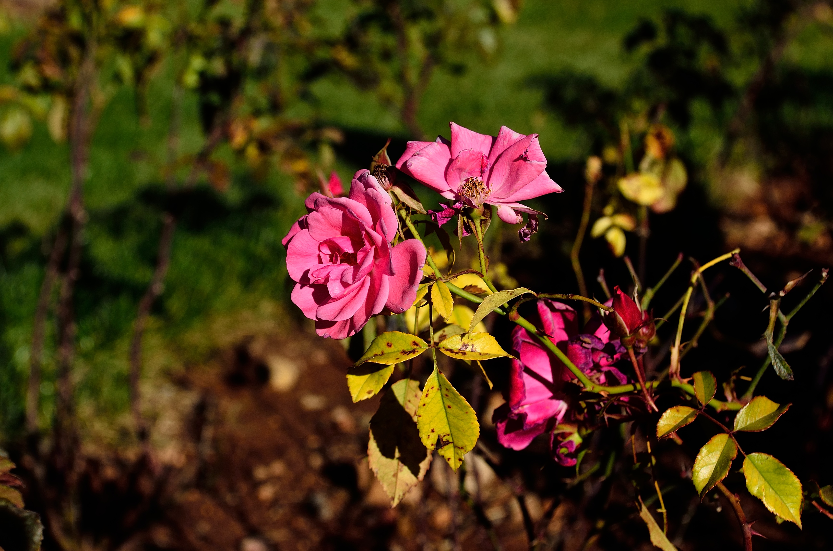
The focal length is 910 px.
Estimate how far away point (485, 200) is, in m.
0.36
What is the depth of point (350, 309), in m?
0.35
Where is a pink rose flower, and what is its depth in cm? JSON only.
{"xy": [483, 172], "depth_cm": 36.3}
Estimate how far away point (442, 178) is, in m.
0.36
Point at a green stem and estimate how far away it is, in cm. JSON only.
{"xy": [566, 359], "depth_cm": 35.8}
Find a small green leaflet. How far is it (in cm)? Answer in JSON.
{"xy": [397, 442], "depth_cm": 39.5}
